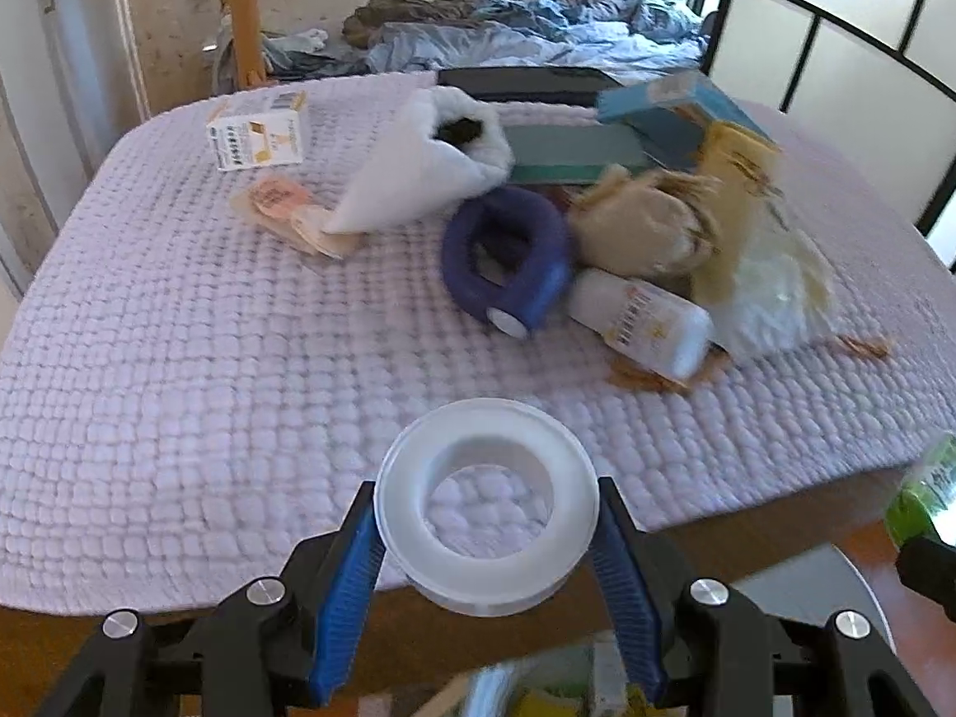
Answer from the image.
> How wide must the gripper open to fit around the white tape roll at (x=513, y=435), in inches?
2.0
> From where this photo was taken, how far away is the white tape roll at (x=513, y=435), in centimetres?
11.9
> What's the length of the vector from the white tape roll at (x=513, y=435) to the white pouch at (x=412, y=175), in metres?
0.130
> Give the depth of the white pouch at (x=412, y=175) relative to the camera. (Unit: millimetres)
197
